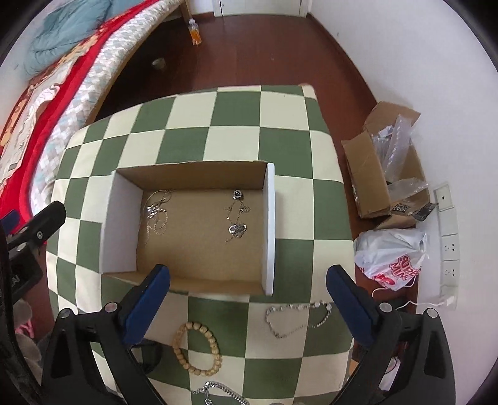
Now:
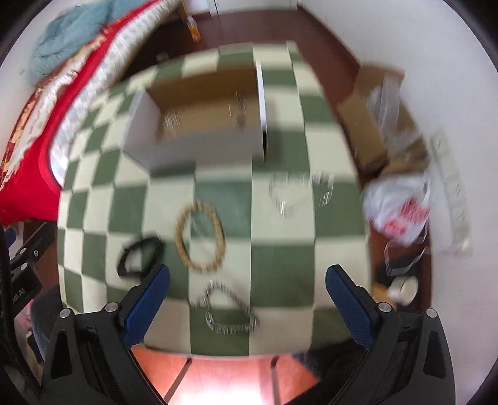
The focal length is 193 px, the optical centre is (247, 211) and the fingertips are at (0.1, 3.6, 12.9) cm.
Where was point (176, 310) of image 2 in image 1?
[178, 391]
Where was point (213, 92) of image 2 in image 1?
[207, 182]
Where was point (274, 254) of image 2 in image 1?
[264, 366]
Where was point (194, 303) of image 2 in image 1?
[195, 391]
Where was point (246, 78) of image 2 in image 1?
[251, 173]
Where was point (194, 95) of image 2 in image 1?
[182, 183]
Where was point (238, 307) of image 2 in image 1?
[232, 397]
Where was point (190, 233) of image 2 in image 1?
[187, 344]
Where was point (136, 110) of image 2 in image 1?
[108, 204]
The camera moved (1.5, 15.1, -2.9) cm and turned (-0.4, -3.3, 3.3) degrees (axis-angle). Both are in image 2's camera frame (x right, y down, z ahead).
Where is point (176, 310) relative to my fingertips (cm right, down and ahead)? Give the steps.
In image 1: (178, 391)
Lens distortion: too large to triangulate
Estimated depth ~ 21.5 cm
Right of the camera ~ -9.4 cm
Down from the camera ~ 12.9 cm
From the fingertips = (right, down, depth) - fingertips = (-9.4, 12.9, 21.5) - (0.1, 3.6, 12.9) = (-9.5, 9.3, 8.6) cm
Between the fingers? no
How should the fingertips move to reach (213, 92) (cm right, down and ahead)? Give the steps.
In image 1: (207, 182)
Lens distortion: too large to triangulate
Estimated depth ~ 25.4 cm
Right of the camera ~ -5.2 cm
Down from the camera ~ -18.5 cm
From the fingertips = (right, down, depth) - fingertips = (-5.2, -18.5, 25.4) - (0.1, 3.6, 12.9) = (-5.3, -22.1, 12.5) cm
Between the fingers? no
